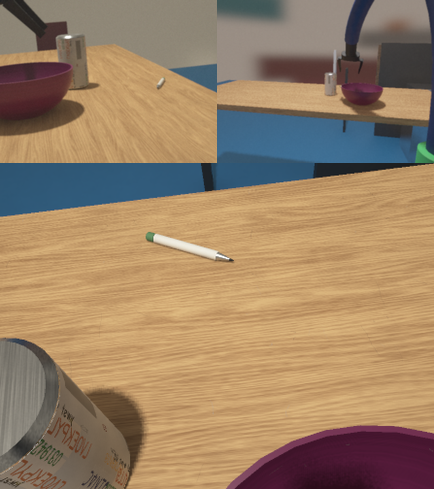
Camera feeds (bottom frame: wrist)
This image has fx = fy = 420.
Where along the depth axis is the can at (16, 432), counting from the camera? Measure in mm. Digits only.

168

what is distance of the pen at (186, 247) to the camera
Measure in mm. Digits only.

367

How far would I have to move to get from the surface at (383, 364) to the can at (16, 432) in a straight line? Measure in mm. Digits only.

239

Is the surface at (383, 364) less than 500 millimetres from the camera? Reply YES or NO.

YES

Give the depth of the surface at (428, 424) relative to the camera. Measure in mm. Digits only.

273

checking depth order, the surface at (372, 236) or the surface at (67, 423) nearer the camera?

surface at (67, 423)

